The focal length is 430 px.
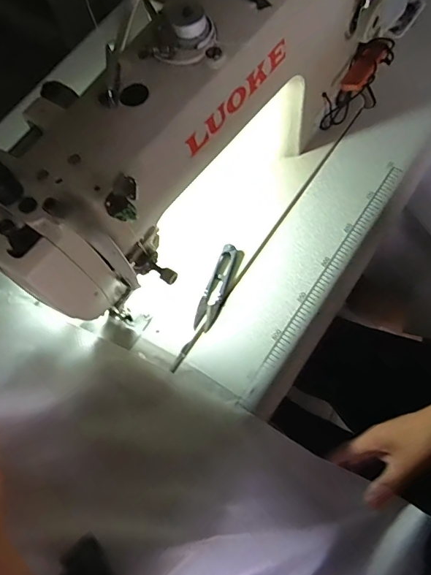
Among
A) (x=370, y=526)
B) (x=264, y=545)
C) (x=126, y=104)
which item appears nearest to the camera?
(x=126, y=104)

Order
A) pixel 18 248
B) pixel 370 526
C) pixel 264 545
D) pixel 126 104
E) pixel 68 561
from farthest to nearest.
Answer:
1. pixel 370 526
2. pixel 264 545
3. pixel 68 561
4. pixel 126 104
5. pixel 18 248

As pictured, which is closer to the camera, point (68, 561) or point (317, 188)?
point (68, 561)

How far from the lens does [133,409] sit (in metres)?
0.435

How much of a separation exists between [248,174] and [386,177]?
0.168 meters

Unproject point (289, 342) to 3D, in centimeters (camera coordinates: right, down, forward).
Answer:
(7.9, 5.9, 45.6)

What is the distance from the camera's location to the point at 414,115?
56.4 centimetres

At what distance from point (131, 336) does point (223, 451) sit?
15.4cm

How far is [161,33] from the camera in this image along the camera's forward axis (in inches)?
11.84

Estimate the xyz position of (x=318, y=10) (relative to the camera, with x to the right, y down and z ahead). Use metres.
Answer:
(0.091, -0.244, 0.379)

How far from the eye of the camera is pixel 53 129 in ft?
0.995

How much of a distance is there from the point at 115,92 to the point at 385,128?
1.308 ft

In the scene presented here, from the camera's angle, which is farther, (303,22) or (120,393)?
(120,393)

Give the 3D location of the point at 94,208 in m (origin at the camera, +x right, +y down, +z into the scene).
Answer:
(-0.079, -0.051, 0.279)

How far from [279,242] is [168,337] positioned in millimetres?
169

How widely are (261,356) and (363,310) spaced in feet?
2.750

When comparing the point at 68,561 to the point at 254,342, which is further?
the point at 254,342

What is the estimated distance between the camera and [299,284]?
477 mm

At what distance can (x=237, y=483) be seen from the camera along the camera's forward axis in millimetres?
413

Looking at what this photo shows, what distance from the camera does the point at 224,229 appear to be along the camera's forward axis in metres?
0.501

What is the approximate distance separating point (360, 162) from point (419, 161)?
8.2 cm

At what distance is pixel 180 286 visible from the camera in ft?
1.598

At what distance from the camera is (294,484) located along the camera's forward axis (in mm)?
423
